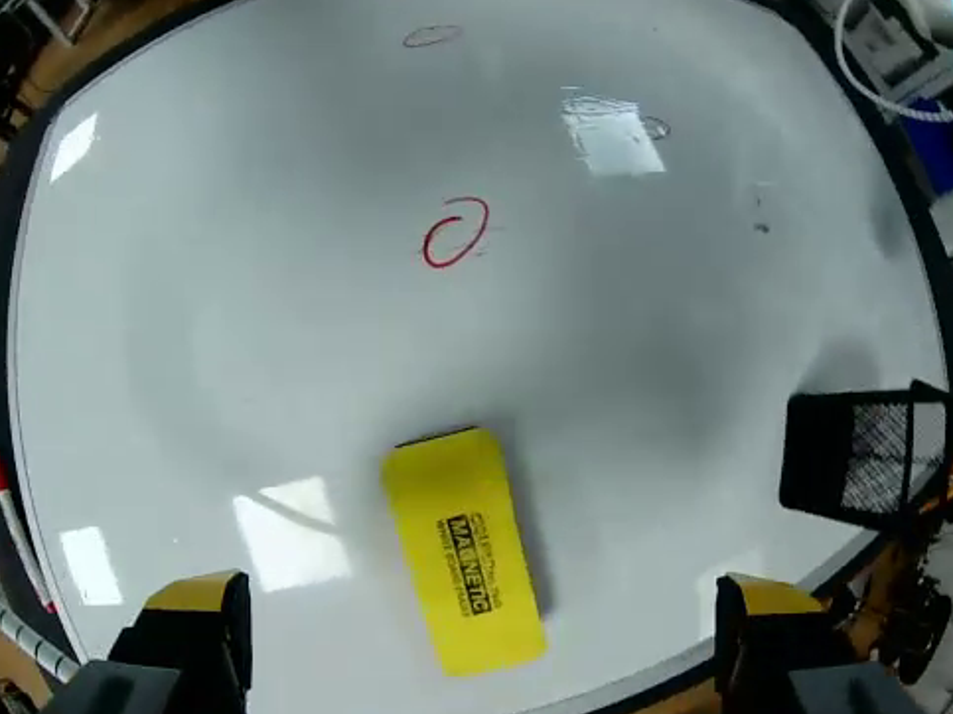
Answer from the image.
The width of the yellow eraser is 1.8 inches.
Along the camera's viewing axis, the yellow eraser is 6.4 inches out.
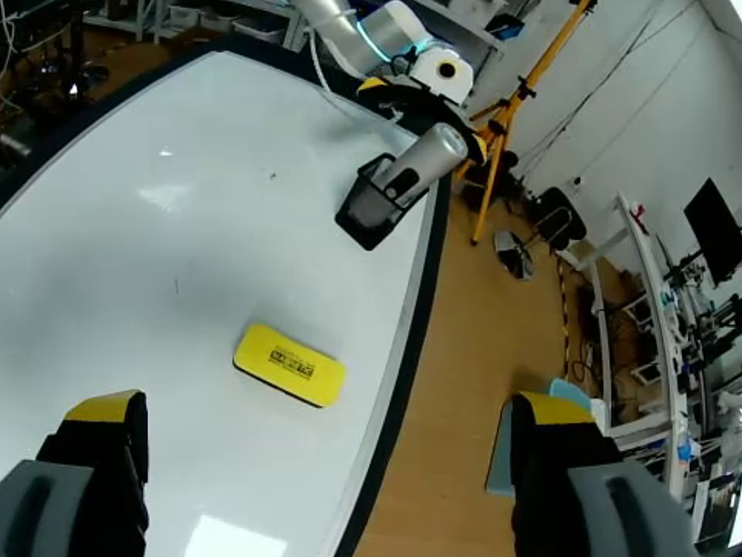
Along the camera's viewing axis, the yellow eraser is 12.0 inches out.
